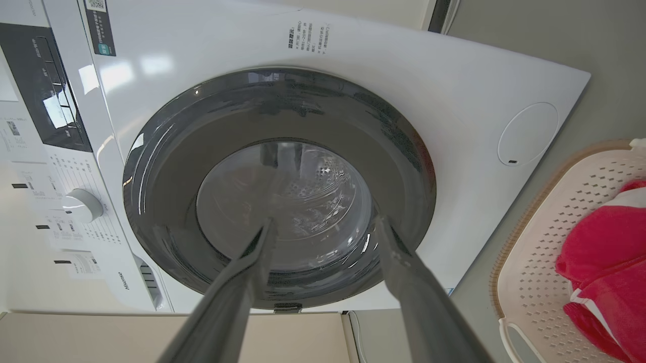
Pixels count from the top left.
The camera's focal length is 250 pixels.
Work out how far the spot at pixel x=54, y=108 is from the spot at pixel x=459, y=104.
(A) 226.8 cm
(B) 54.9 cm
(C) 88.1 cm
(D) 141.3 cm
B
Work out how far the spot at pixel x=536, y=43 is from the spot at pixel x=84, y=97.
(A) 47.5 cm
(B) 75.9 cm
B
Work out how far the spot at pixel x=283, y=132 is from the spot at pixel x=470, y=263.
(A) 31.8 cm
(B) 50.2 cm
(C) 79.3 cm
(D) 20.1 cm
B
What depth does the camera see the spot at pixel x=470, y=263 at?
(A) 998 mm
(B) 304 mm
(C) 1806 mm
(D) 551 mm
D
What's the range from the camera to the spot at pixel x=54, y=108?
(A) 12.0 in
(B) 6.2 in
A
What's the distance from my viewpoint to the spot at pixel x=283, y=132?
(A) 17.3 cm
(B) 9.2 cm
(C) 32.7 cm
C
